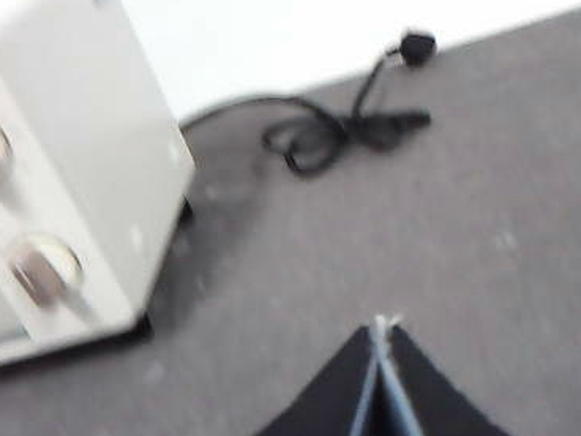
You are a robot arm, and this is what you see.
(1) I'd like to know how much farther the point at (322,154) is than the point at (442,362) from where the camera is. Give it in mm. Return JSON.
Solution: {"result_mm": 259}
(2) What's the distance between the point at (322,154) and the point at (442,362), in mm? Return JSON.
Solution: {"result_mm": 294}
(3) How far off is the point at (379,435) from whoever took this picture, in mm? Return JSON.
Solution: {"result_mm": 115}
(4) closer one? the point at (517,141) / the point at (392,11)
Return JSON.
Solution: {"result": "point at (517,141)"}
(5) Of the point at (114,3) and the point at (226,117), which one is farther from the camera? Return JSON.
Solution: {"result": "point at (226,117)"}
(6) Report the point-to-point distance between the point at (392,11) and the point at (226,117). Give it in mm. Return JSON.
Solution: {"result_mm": 211}
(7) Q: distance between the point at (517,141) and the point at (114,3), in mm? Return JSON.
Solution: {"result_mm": 314}
